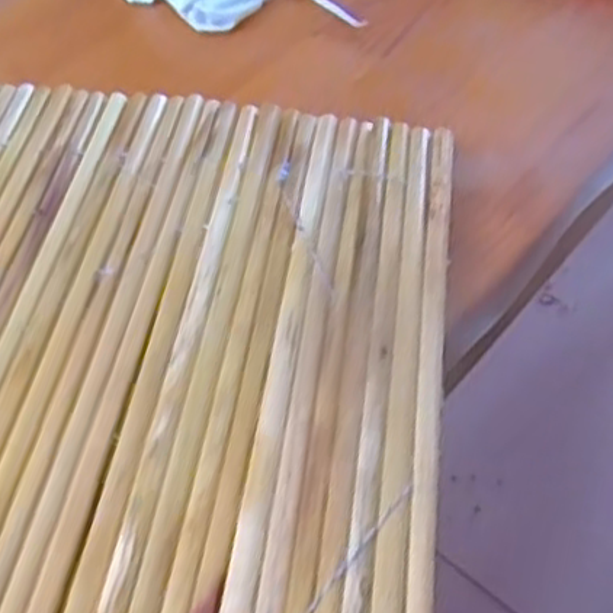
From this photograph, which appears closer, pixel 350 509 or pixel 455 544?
pixel 350 509

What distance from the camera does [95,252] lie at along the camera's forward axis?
0.425 meters

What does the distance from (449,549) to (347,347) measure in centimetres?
46.0

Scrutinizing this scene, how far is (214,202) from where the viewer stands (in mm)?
444

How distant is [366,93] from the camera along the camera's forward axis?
533 millimetres

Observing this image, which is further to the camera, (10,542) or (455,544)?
(455,544)

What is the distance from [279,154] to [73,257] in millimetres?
115

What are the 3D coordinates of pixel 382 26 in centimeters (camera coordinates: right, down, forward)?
(4.5, -16.6, 55.9)

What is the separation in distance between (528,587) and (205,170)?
501mm

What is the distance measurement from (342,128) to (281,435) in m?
0.179

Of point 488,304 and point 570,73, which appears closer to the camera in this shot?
point 488,304

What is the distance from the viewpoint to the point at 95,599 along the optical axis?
32.7 cm

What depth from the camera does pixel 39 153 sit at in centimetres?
47.0

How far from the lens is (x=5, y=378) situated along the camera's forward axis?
1.261ft

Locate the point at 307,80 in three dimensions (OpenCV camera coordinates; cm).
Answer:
(0.0, -12.9, 53.8)

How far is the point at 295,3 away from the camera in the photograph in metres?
0.585

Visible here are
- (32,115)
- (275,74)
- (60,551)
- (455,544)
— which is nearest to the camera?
(60,551)

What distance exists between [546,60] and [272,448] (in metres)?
0.295

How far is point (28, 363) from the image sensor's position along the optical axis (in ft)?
1.277

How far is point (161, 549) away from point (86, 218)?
0.170 meters

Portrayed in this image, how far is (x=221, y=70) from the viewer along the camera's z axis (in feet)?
1.842

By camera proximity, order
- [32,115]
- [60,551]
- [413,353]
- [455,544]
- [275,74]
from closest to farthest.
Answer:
[60,551], [413,353], [32,115], [275,74], [455,544]

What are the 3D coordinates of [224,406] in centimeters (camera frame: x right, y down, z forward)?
(-3.2, 3.8, 37.3)
